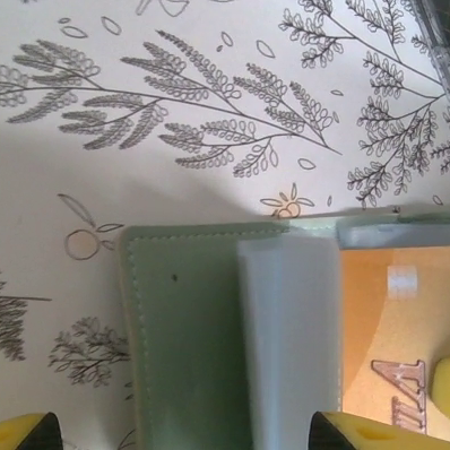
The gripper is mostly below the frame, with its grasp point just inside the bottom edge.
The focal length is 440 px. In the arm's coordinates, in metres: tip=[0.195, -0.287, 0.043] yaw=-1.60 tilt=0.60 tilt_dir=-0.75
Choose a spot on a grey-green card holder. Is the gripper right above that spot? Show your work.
Grey-green card holder: pixel (184, 384)
Spot straight below the gripper: (142, 398)
Gap right in the picture ≈ 0.011 m
Gap up in the picture ≈ 0.003 m
Picture right, in the arm's axes = (cos(yaw), sin(yaw)) = (cos(-1.60), sin(-1.60)) = (-0.029, -1.000)
Picture up, in the arm's axes = (-sin(yaw), cos(yaw)) = (1.000, -0.029)
Move = gap right × picture right + gap up × picture up = 0.011 × (-0.029, -1.000) + 0.003 × (1.000, -0.029) = (0.003, -0.011) m
Target = tip + move = (0.195, -0.287) + (0.003, -0.011) = (0.198, -0.298) m
Length of the move = √(0.003² + (-0.011)²) = 0.011 m
Lined up (within 0.02 m)? 0.011 < 0.02, so yes
